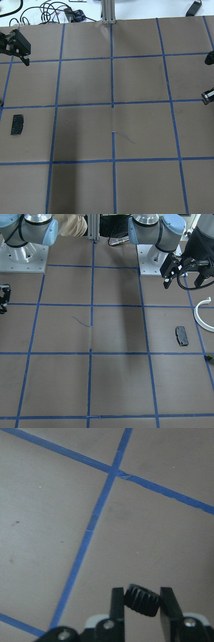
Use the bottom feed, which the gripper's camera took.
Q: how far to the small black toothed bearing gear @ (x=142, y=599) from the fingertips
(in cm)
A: About 1.5 centimeters from the small black toothed bearing gear @ (x=142, y=599).
